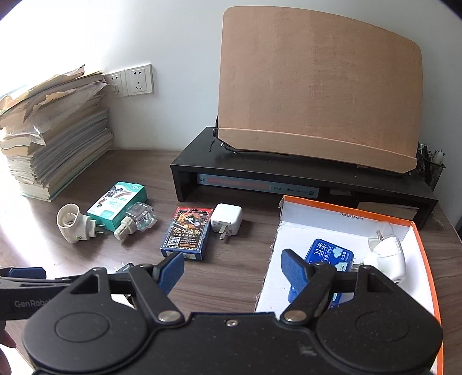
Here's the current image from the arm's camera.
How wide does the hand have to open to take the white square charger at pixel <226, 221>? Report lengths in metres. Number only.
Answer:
0.045
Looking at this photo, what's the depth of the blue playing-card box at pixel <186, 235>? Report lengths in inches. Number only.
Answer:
11.7
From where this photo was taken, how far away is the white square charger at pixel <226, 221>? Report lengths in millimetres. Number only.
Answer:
309
